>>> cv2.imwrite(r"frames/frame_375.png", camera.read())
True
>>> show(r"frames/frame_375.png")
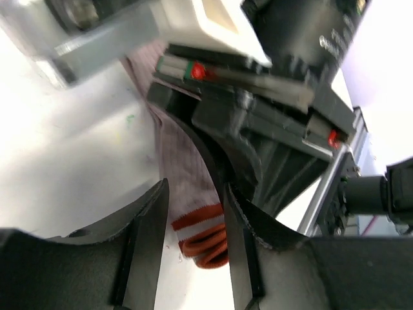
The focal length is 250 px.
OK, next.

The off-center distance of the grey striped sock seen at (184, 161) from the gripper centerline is 1.1 cm to the left.
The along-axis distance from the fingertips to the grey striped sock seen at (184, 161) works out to 4.0 cm.
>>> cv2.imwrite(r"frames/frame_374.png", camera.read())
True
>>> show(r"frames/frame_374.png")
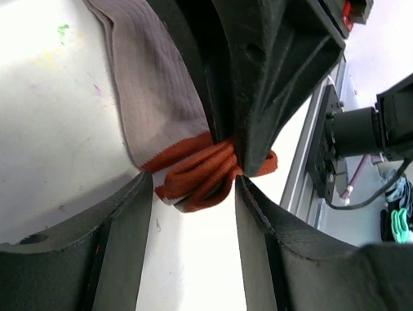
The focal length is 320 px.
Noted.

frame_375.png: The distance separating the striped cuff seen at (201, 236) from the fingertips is 3.7 cm.
